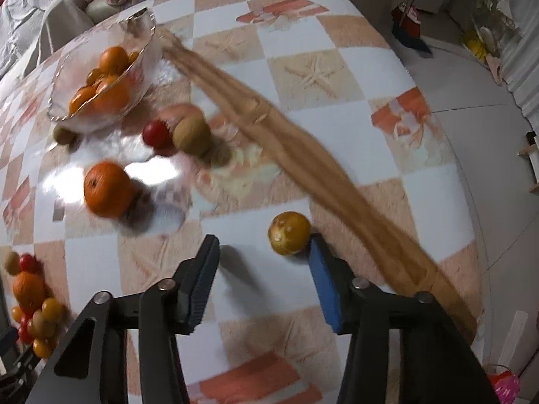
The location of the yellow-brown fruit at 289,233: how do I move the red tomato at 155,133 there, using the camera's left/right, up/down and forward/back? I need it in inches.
Right by 3.4 inches / down by 2.3 inches / back by 1.3 inches.
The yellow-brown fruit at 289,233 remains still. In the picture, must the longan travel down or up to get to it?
Down.
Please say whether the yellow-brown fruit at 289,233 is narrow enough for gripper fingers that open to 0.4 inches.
No.
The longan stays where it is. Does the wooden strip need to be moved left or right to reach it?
Left.
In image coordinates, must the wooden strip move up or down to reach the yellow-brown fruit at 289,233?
Down.
